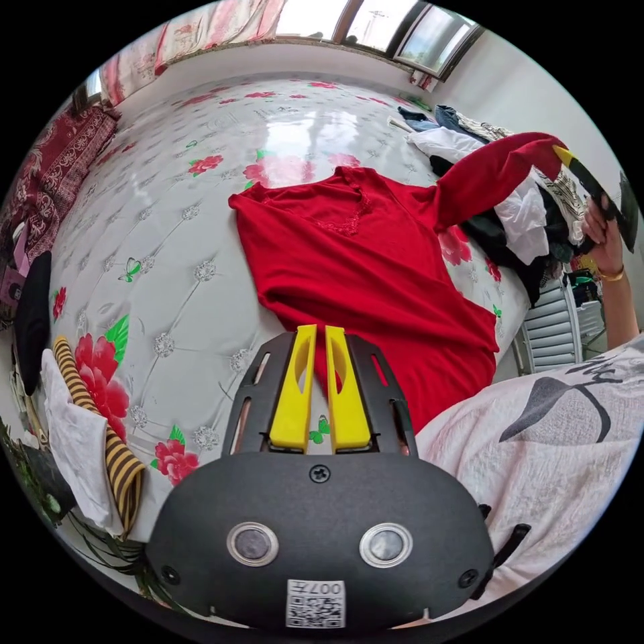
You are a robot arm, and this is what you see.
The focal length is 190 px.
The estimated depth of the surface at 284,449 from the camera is 60 mm.
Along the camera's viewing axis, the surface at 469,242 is 320 mm out.
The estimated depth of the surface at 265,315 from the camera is 211 mm.
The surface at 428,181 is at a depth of 350 mm.
